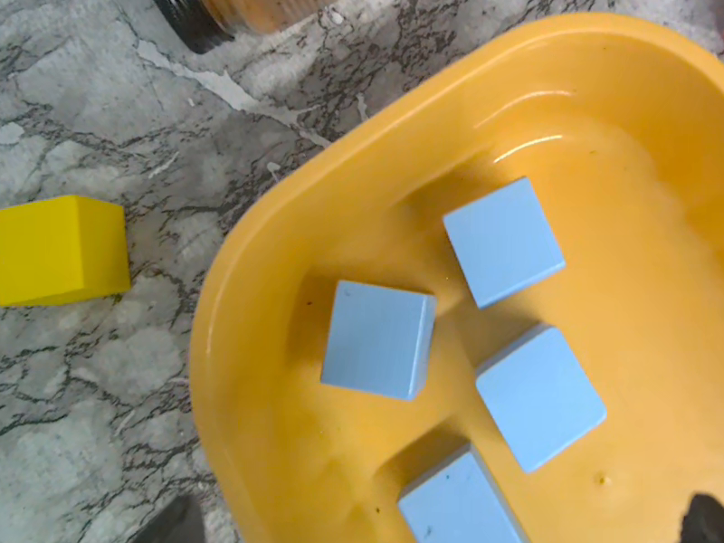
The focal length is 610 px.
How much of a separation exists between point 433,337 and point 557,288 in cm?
4.6

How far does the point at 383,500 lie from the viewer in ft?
0.711

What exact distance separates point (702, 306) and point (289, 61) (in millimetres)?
170

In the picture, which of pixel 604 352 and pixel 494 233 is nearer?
pixel 494 233

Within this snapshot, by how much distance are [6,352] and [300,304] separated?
0.113 meters

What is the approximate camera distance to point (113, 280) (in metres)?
0.226

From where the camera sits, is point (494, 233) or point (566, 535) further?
point (566, 535)

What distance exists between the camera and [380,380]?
0.189 m

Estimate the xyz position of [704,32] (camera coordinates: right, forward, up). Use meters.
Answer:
(0.126, 0.201, 0.082)

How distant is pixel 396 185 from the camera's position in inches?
7.75

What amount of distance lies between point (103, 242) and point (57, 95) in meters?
0.065

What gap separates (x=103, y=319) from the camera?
238 millimetres

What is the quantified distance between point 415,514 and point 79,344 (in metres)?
0.133

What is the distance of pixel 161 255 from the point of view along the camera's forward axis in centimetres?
23.5

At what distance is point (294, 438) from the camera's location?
0.643ft

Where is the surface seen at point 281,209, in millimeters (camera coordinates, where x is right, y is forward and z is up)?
(-20, 160, 16)

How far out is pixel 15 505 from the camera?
242 mm

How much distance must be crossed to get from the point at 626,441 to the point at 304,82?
164mm

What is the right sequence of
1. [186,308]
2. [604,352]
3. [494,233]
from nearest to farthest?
[494,233], [604,352], [186,308]

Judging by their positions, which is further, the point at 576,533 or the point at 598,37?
the point at 576,533

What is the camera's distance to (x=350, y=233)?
211 millimetres

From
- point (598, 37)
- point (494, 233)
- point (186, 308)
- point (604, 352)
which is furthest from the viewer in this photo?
point (186, 308)

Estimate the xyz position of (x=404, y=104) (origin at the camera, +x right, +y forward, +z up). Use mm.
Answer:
(12, 154, 41)
